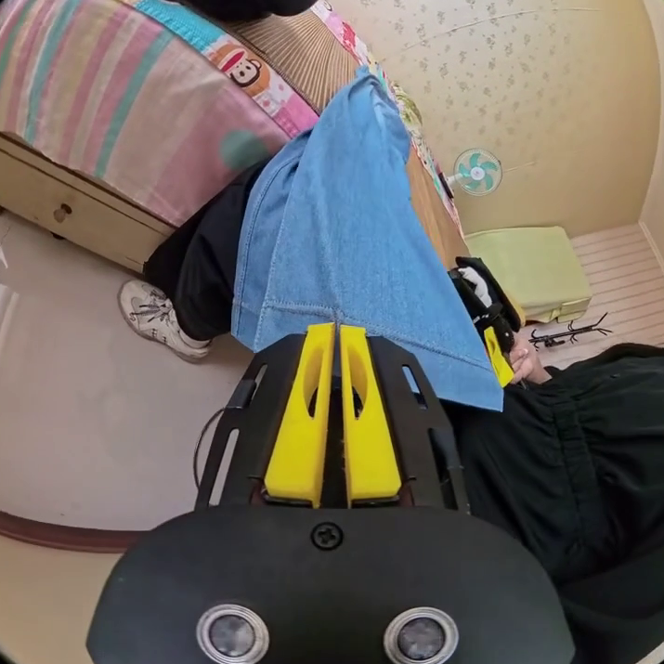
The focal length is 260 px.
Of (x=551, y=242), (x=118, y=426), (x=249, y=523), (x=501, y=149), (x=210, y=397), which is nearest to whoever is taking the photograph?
(x=249, y=523)

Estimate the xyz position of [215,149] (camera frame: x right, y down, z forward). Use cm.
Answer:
(-15.3, -23.8, 27.7)

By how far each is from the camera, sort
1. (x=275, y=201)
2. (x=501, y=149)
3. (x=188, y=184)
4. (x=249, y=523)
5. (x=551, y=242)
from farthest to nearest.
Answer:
(x=551, y=242) → (x=501, y=149) → (x=188, y=184) → (x=275, y=201) → (x=249, y=523)

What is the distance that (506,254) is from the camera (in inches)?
93.51

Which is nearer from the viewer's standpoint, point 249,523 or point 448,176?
point 249,523

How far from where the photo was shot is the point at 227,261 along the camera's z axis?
286 millimetres

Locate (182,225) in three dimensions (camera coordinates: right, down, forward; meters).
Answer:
(-0.271, -0.193, 0.411)

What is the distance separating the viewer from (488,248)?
97.79 inches

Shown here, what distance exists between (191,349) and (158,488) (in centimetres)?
39.9

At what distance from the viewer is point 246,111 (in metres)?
0.232

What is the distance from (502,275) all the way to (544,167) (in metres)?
1.171

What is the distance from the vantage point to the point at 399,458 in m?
0.068

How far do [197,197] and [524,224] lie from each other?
3.225 metres

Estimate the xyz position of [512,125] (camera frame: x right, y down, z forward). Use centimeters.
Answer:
(138.3, -160.6, 136.3)

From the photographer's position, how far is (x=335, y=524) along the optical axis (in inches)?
1.89

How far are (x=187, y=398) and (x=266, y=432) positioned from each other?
757 millimetres

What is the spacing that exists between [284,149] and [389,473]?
32.8 cm

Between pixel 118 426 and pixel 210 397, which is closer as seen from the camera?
pixel 118 426

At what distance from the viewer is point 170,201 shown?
35.7cm

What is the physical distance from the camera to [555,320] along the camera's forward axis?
90.00 inches

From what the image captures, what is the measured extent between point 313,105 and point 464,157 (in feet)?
6.362

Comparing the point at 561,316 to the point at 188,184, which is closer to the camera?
the point at 188,184

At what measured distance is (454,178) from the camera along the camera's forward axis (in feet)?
5.719
